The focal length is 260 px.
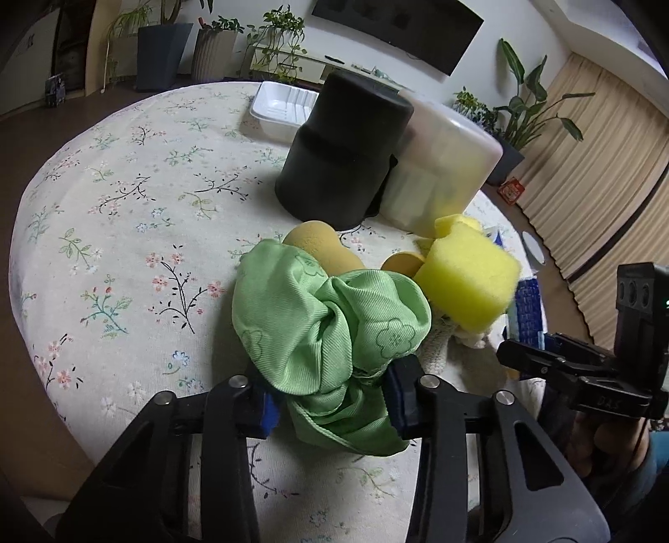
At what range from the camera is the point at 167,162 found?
0.18 m

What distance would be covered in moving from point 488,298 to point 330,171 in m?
0.13

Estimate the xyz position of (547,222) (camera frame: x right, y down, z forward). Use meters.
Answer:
(2.327, -0.476, 2.039)

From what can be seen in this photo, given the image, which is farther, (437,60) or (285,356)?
(437,60)

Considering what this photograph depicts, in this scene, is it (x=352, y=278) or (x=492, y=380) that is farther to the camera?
(x=492, y=380)

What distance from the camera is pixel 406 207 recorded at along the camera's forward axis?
0.746ft

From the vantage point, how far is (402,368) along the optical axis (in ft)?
0.28

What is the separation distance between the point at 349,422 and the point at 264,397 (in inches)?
1.54

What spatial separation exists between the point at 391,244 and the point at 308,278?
0.15 meters

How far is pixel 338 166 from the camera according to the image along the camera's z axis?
168mm

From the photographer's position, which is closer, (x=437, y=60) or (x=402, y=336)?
(x=402, y=336)

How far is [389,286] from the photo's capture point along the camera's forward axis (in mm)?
97

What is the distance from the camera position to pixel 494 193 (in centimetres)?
222.1

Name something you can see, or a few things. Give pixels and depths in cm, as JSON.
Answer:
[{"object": "black canister", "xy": [347, 155], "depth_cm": 16.3}, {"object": "green cloth", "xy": [325, 329], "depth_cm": 8.6}, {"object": "flowered tablecloth", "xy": [124, 201], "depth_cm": 14.4}]

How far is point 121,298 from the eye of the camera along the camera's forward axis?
10.9cm

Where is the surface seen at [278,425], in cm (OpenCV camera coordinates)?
(-2.6, 7.8, 10.7)

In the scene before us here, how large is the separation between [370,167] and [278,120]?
13.6 cm

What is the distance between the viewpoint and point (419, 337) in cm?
9.0
